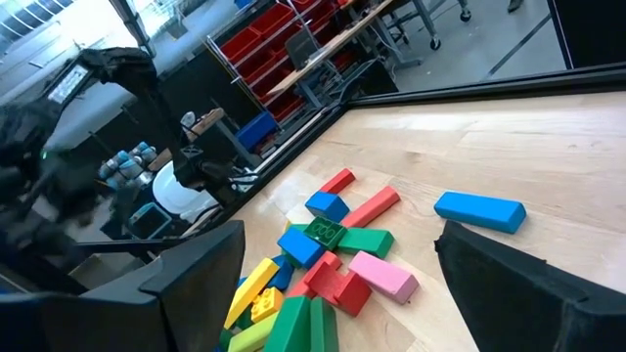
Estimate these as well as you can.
Input: What do the fingertips have to move, sideways, up/down and forward/back, to reach the blue brick located at [300, 247] in centimetres? Answer in a sentence.
Output: You'd move 2.8 centimetres left, 15.6 centimetres down and 23.1 centimetres forward.
Input: How far do the arm's fingertips sit from the blue block located at [492, 213] in centimetres? Tell me briefly.
Output: 20.7 centimetres in a straight line.
Input: Quick check: fingertips to the long red block located at [373, 208], along the approach axis, how far in centimetres? Tell me briefly.
Output: Estimated 24.6 centimetres.
Input: If the gripper were to line up with the long red block located at [373, 208], would it shift left or right? Answer in a sentence.
Output: The answer is right.
